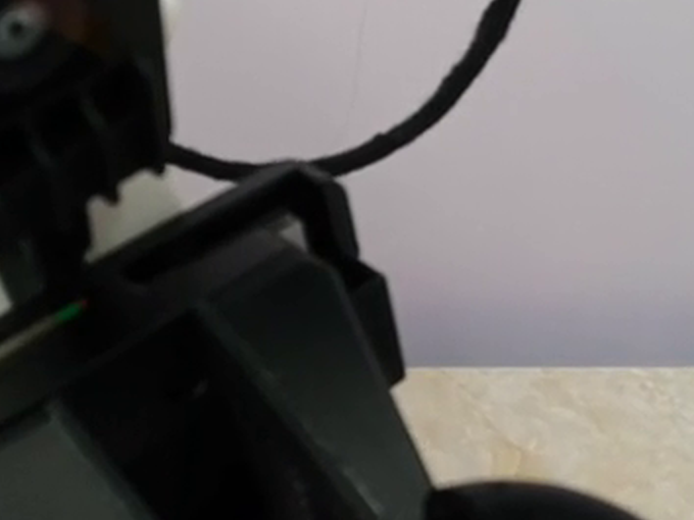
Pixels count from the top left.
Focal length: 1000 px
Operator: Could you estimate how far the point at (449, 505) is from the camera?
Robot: around 10.5 cm
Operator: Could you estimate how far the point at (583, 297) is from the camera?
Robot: around 73.5 cm
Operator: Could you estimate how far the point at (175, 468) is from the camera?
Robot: around 15.9 cm
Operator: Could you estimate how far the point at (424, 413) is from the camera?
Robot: around 63.5 cm
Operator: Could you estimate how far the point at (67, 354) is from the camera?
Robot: around 14.1 cm
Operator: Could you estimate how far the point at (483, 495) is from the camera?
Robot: around 10.3 cm
